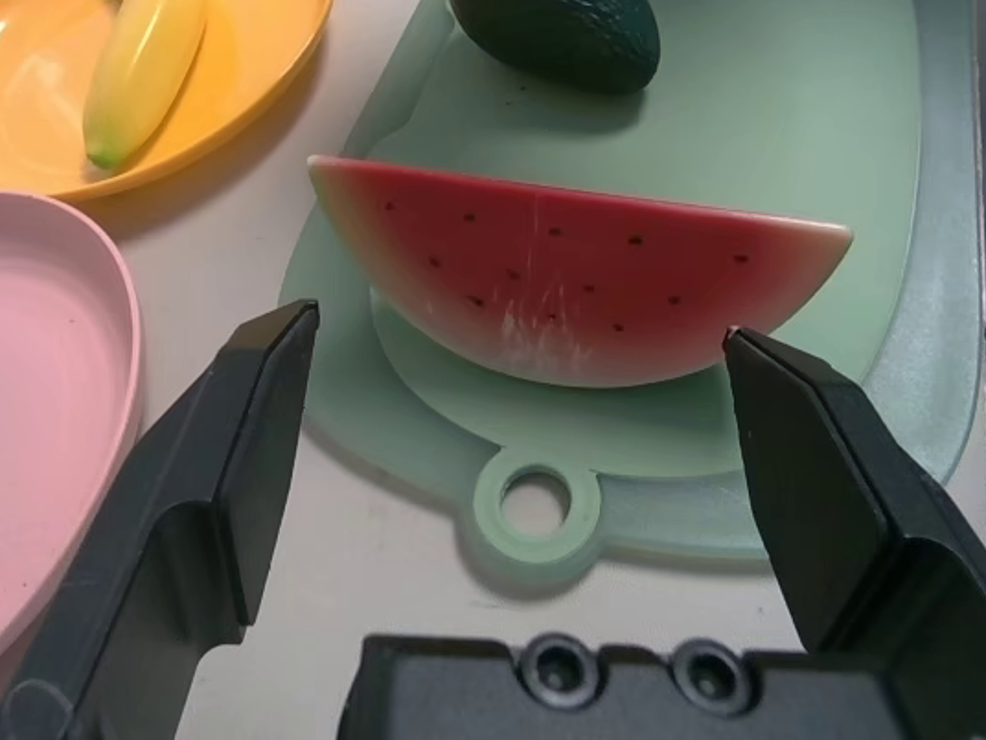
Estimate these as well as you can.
Would the yellow plate at <6, 78> get closer to the centre if the camera's view shifted left? yes
Scanning sideways across the image, starting from which edge, right or left, would the banana at <153, 41> turn up sooner? left
Taking the top-left corner as the origin, which would have the maximum y pixel coordinate, the banana at <153, 41> or the watermelon at <545, 284>? the watermelon
Would nudging the watermelon at <545, 284> rightward in the camera's view give it more room from the banana at <153, 41>? yes
Reading the picture downward from its upper edge, which comes last, the watermelon at <545, 284> or the banana at <153, 41>? the watermelon
